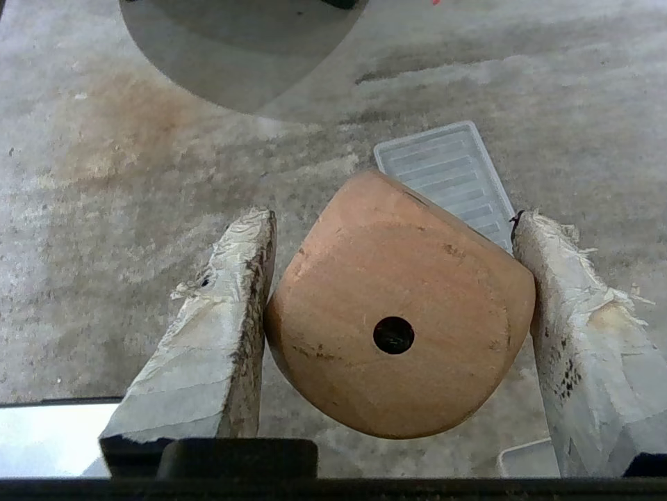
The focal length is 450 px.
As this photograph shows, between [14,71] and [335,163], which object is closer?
[335,163]

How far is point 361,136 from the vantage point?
2.667ft

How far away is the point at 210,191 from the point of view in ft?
2.69

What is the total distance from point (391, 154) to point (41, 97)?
753 millimetres

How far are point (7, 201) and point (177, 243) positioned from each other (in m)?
0.37

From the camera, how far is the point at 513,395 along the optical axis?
0.62 metres

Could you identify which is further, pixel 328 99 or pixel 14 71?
pixel 14 71

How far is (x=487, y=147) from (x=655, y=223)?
289 mm

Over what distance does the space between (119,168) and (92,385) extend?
1.300 feet

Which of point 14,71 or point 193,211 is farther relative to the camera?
point 14,71

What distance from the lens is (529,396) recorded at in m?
0.61

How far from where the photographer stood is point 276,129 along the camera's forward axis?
2.778 feet

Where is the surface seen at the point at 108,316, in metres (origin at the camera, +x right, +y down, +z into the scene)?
(-0.376, 0.110, 0.766)

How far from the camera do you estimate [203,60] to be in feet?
3.08

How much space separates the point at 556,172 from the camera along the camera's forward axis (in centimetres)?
72.9

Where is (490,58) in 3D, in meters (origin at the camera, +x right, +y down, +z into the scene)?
(0.297, -0.362, 0.835)

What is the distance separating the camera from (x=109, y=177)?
86.8 cm

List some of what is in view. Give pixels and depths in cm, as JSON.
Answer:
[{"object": "ribbed lid", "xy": [445, 175], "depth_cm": 75.9}, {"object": "rug", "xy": [85, 209], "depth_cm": 85.0}]
